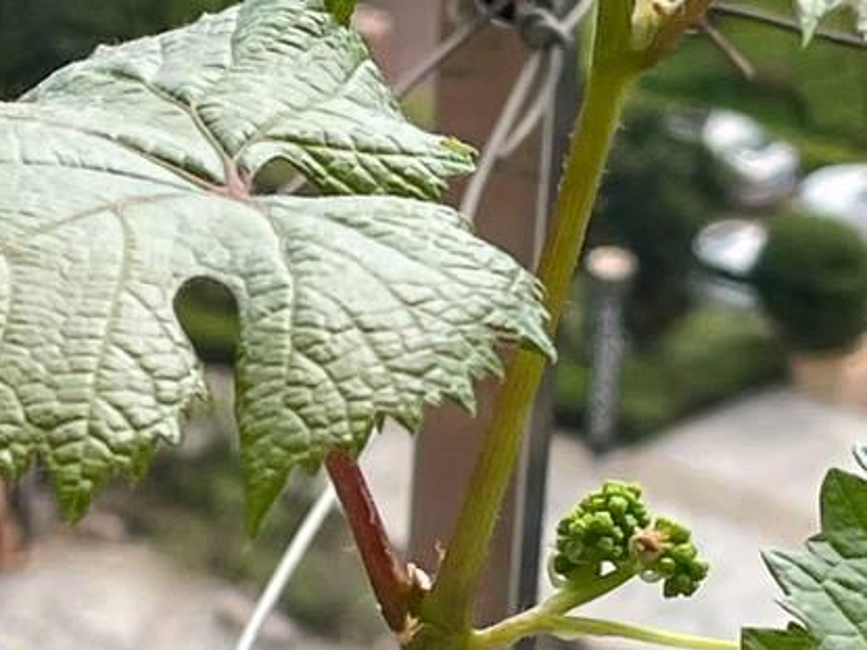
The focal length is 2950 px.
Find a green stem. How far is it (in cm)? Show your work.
Location: (531, 364)
Endpoints: (443, 623), (606, 5)
Span in pixels = sqrt((606 - 443)**2 + (623 - 5)**2) = 639 px
Physical span ~ 11.3 cm
Distance from the camera = focal length * physical span / span in pixels = 2950 * 11.3 / 639 = 52.2 cm
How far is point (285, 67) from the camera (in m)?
0.553
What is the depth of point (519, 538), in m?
0.849
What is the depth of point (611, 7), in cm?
51.9
